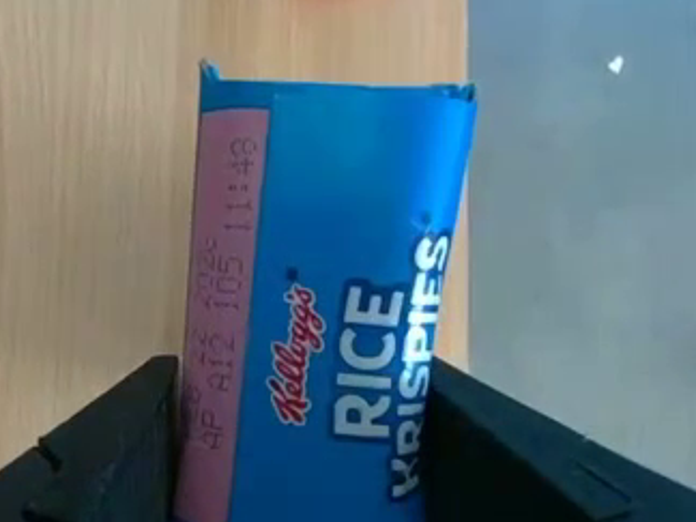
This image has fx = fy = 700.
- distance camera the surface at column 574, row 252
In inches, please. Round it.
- Close to 62 inches.
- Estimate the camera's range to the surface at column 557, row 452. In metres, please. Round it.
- Its depth is about 0.08 metres.
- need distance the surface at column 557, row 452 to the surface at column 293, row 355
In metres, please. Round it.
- Best guess: 0.03 metres.
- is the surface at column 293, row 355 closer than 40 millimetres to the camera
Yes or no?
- no
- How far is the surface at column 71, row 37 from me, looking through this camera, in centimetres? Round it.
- Close to 21 centimetres.
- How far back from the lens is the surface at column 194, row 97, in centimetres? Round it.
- Roughly 22 centimetres from the viewpoint.
